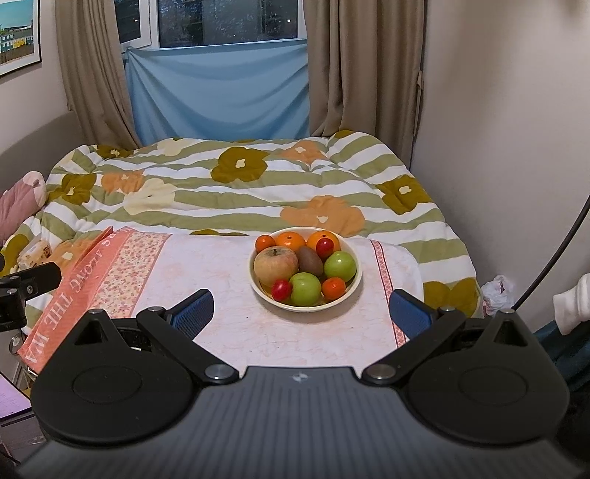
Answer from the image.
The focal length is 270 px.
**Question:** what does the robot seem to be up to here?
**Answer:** probably picking or placing fruit

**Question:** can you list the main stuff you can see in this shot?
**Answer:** there's a bowl of fruit on a pale cloth with red trim, a bed with a striped flowery cover, brown curtains, a window, part of a framed picture and a black gripper.

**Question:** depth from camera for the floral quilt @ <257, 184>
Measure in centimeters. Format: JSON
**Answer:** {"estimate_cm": 105.1}

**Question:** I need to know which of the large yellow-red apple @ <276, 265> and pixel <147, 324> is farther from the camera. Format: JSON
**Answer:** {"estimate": "large yellow-red apple @ <276, 265>"}

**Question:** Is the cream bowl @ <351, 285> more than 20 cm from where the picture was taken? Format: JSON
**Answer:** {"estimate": true}

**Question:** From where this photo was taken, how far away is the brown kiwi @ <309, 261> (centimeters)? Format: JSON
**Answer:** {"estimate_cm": 45.4}

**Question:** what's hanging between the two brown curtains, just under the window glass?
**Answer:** it's a plain light blue cloth covering the lower part of the window.

